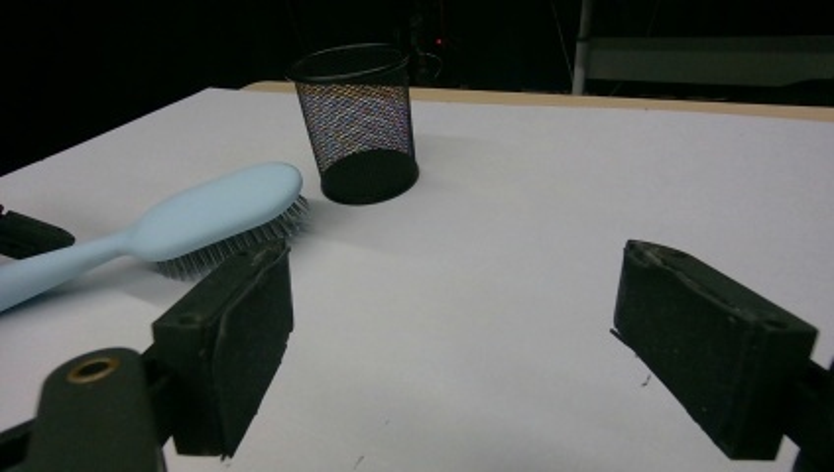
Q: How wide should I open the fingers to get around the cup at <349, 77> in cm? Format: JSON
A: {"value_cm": 7.4}
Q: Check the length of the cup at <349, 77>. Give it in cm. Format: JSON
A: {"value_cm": 12.5}
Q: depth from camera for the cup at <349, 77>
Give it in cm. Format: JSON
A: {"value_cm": 27.0}
